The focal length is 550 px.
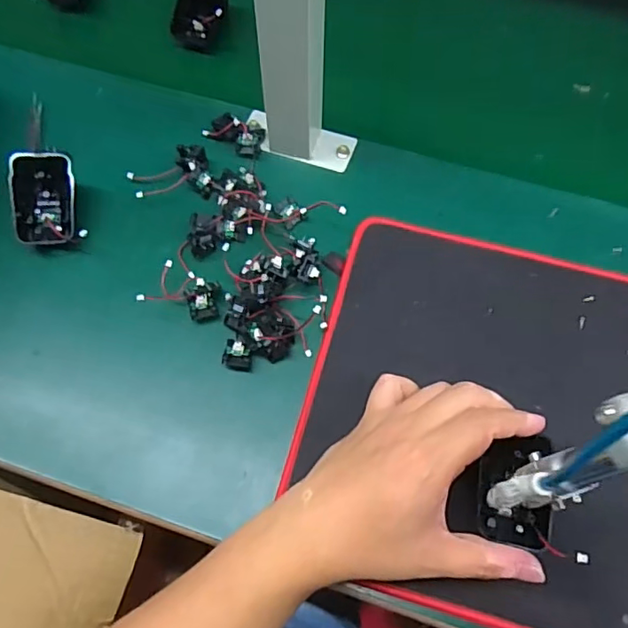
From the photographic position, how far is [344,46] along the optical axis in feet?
1.85

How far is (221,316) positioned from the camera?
0.42 metres

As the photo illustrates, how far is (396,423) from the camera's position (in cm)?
34.3

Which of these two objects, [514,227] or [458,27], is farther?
[458,27]

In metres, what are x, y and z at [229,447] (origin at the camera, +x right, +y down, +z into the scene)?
(-0.060, 0.094, 0.388)

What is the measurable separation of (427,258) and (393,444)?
0.555 feet

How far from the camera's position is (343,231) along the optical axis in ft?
1.48

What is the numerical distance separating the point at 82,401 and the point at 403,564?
25.1 centimetres

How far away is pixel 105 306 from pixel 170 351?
0.212 feet

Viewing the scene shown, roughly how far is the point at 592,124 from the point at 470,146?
0.11 meters

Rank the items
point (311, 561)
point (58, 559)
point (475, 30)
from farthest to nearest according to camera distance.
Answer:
1. point (475, 30)
2. point (58, 559)
3. point (311, 561)

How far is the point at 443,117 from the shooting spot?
56.6 cm

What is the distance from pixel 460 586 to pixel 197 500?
17.8cm

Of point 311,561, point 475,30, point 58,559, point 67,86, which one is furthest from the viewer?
point 475,30

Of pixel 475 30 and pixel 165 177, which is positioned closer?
pixel 165 177

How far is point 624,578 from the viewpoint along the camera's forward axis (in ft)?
1.12

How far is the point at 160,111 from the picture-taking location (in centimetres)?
49.4

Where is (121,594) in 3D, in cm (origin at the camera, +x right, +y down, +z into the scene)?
(-13.7, 20.1, 39.5)

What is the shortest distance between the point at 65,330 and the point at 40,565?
0.16 meters

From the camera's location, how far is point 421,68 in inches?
22.33

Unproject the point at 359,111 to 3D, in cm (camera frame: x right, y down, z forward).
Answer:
(4.7, -20.8, 56.6)

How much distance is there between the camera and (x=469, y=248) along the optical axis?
435mm

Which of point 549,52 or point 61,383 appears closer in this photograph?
point 61,383
